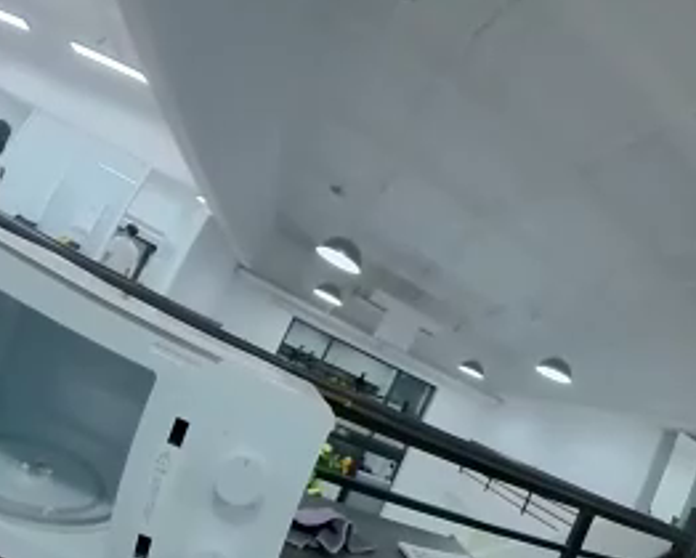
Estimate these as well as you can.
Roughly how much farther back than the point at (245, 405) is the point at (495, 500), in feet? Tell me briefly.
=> Just about 17.2 ft.
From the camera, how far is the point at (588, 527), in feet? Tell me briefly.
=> It's about 3.5 ft away.
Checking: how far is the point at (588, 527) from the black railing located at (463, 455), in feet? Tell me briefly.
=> 2.0 ft or so.
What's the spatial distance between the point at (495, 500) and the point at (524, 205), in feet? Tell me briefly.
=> Estimated: 15.4 ft.
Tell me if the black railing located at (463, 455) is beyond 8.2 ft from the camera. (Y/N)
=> N
